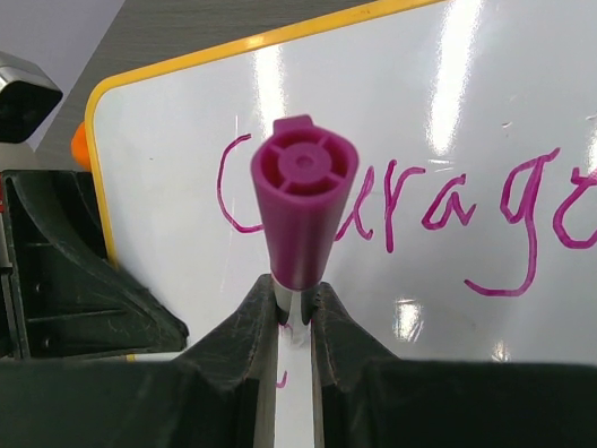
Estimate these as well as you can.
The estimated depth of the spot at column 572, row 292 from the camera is 15 cm.
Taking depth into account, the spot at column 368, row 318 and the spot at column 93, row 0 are 68 cm apart.
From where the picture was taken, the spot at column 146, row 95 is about 22 cm away.
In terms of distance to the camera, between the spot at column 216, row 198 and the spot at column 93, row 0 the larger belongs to the spot at column 93, row 0.
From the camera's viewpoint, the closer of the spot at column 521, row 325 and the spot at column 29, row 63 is the spot at column 521, row 325.
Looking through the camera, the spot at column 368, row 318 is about 19 cm away.
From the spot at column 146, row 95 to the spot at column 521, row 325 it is 20 cm.
